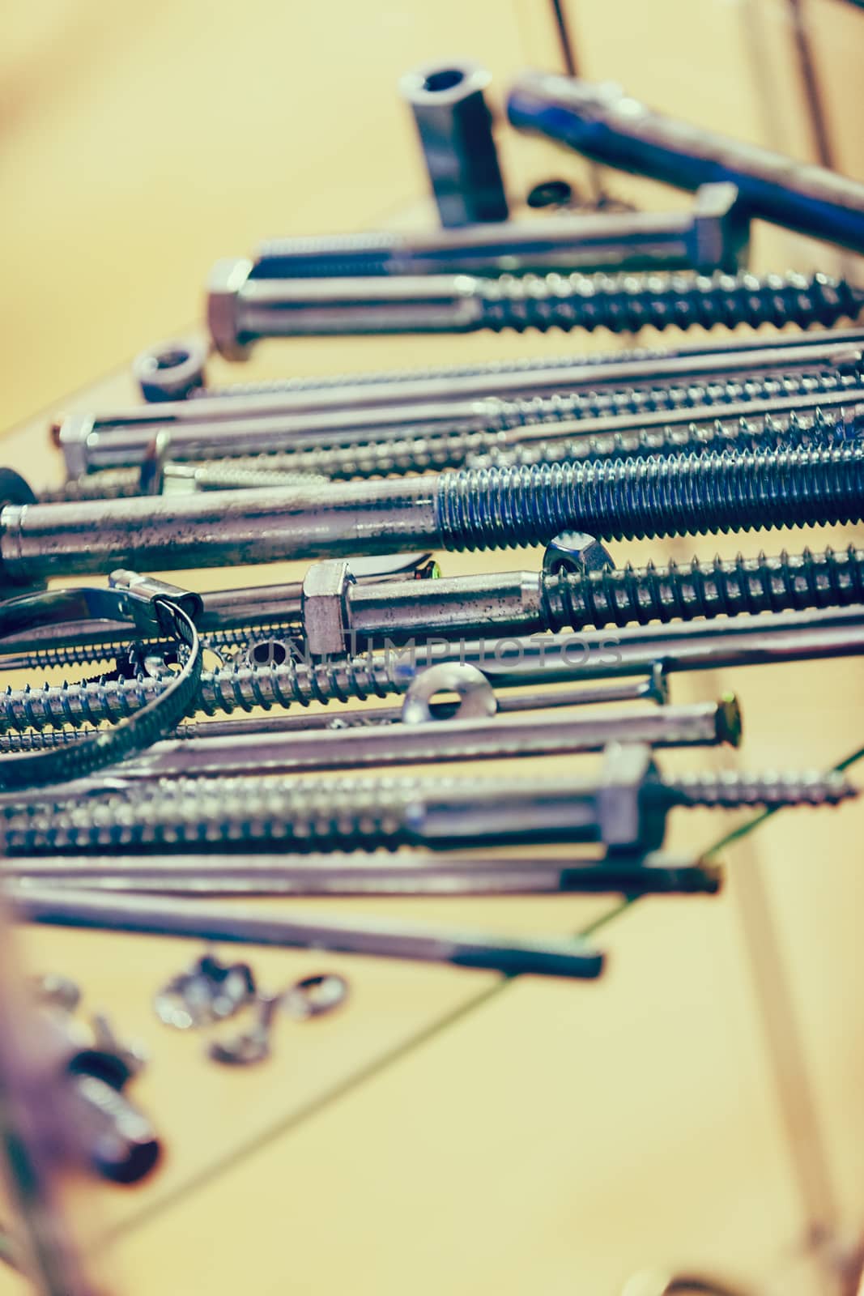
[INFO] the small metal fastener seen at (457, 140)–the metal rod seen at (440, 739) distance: 15.8 cm
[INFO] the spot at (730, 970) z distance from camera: 45.0 cm
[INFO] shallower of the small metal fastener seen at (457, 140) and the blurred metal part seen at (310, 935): The blurred metal part
